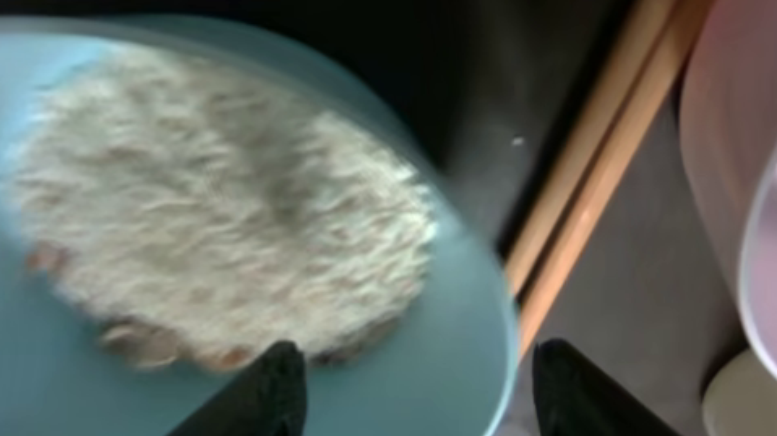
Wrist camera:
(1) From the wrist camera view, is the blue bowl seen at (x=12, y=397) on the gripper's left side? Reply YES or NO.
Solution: YES.
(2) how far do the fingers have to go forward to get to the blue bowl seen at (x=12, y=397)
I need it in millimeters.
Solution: Around 8 millimeters forward.
